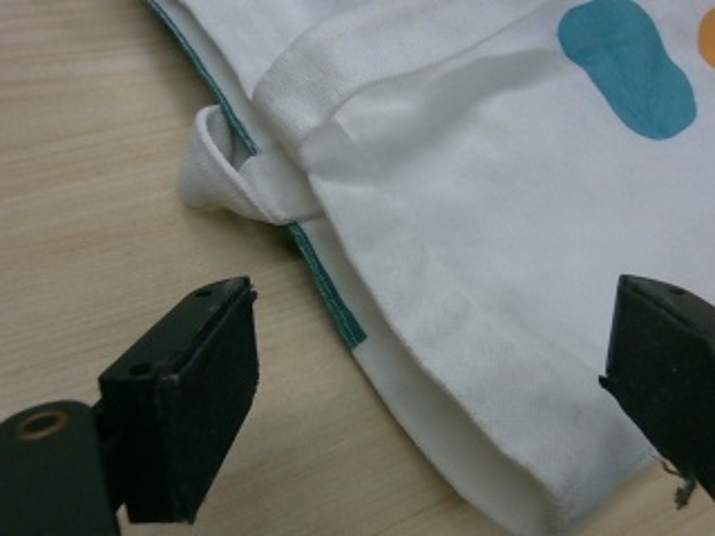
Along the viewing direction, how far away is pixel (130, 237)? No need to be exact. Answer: 6 in
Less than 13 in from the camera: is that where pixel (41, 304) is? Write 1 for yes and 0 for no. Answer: 1
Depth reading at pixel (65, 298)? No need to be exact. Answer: 6 in
